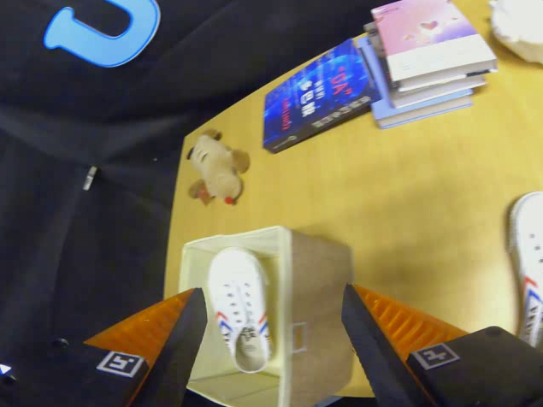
depth to the wooden table at (x=429, y=205): 34.8 centimetres
distance from the small tan plush toy at (x=216, y=169) to the wooden table at (x=429, y=205): 45.4 centimetres
d(the cream fabric storage box at (x=316, y=274), the spot at (x=191, y=83)): 73.7 centimetres
the spot at (x=154, y=187) → the spot at (x=311, y=272) length: 102.4 centimetres
straight-line distance the spot at (x=376, y=162) to the spot at (x=233, y=167): 33.5 centimetres
which farther the small tan plush toy at (x=216, y=169) or the cream fabric storage box at (x=316, y=274): the small tan plush toy
